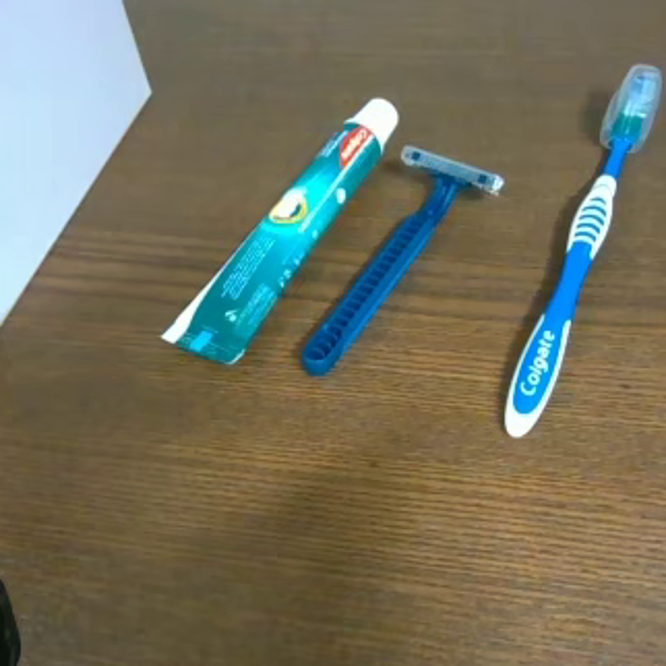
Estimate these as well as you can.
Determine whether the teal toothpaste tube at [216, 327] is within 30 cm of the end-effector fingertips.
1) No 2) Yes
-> 2)
